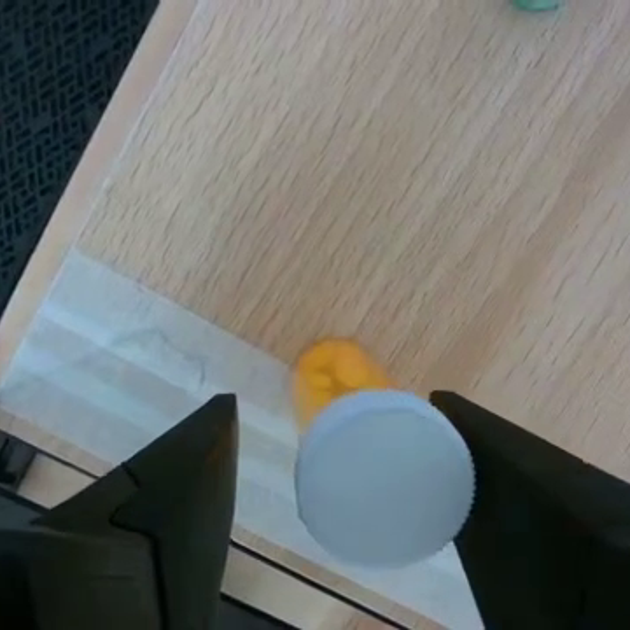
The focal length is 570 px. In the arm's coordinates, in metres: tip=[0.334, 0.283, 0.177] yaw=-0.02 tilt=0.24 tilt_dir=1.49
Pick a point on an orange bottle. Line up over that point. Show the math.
Orange bottle: at (366, 459)
Going straight down, the gripper lands at: (332, 419)
Gap right in the picture ≈ 0.001 m
Gap up in the picture ≈ 0.004 m
Picture right, in the arm's axes = (cos(yaw), sin(yaw)) = (cos(-0.02), sin(-0.02)) = (1.000, -0.020)
Picture up, in the arm's axes = (-sin(yaw), cos(yaw)) = (0.020, 1.000)
Move = gap right * picture right + gap up * picture up = 0.001 * (1.000, -0.020) + 0.004 * (0.020, 1.000) = (0.001, 0.004) m
Target = tip + move = (0.334, 0.283) + (0.001, 0.004) = (0.335, 0.287) m
Distance to move = sqrt(0.001^2 + 0.004^2) = 0.004 m
Already lined up (within 0.02 m)? 0.004 < 0.02, so yes
